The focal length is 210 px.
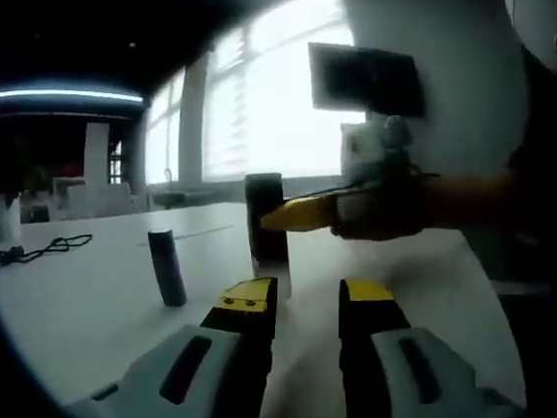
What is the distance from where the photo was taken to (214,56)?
2.02m

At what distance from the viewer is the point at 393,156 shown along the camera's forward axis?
19.4 cm

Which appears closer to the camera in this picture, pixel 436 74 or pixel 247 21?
pixel 436 74

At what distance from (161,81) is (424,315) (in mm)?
4336

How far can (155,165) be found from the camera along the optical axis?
306.6 centimetres

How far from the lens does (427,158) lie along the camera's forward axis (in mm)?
921

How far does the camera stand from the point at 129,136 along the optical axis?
12.663ft

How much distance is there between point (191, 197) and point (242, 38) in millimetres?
1763

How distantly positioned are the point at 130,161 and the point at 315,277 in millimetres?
5013

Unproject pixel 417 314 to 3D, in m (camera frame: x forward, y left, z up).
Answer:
(0.140, -0.119, -0.097)

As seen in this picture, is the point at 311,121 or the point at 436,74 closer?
the point at 436,74

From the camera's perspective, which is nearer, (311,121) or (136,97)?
(311,121)

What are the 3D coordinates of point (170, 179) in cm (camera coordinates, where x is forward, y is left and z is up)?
(274.1, 156.7, 39.7)

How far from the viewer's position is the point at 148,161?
328.1 centimetres

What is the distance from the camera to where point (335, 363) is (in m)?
0.11

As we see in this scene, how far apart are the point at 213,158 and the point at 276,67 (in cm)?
108.8

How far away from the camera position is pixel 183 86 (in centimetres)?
250.1

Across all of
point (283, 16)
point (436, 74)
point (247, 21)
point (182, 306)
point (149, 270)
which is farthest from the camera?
point (247, 21)

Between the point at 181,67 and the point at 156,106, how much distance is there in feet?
3.11

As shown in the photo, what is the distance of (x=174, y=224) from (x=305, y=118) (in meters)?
1.15

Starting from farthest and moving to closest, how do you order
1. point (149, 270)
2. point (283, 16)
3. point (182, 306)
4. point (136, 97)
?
point (136, 97)
point (283, 16)
point (149, 270)
point (182, 306)

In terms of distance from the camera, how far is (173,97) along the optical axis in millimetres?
2683

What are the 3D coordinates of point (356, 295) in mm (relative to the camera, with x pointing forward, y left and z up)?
(97, -39, -45)
